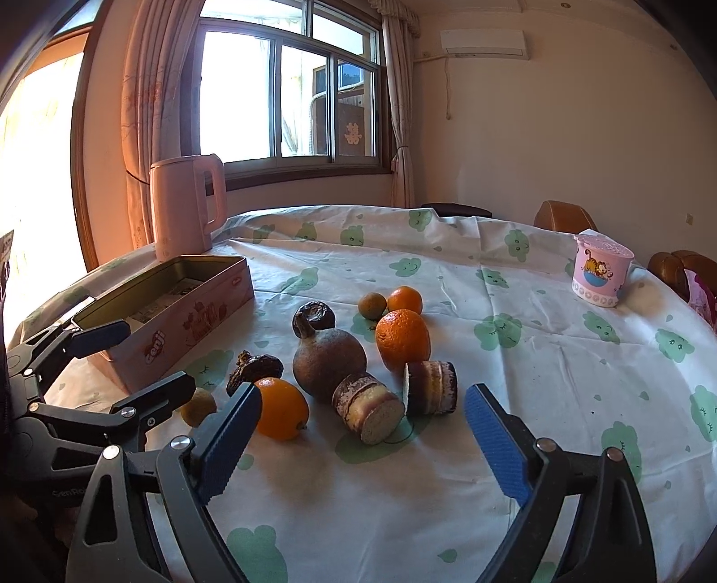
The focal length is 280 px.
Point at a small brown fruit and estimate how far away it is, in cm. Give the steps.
Pixel: (372, 306)
Edge pixels: (365, 318), (378, 293)
Size in the image = sqrt((378 - 365)**2 + (318 - 293)**2) = 28 px
Physical size ~ 2.6 cm
Distance = focal length * physical size / size in the image = 280 * 2.6 / 28 = 26.0 cm
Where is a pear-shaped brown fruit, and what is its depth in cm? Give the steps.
Pixel: (327, 355)
Edge pixels: (309, 394), (336, 328)
Size in the image = sqrt((336 - 309)**2 + (394 - 328)**2) = 71 px
Physical size ~ 4.4 cm
Distance = focal length * physical size / size in the image = 280 * 4.4 / 71 = 17.4 cm
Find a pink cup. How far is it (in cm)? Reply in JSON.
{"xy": [593, 266], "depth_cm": 27.2}
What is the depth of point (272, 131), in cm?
132.1
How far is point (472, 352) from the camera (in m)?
0.214
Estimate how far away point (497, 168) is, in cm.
198.4
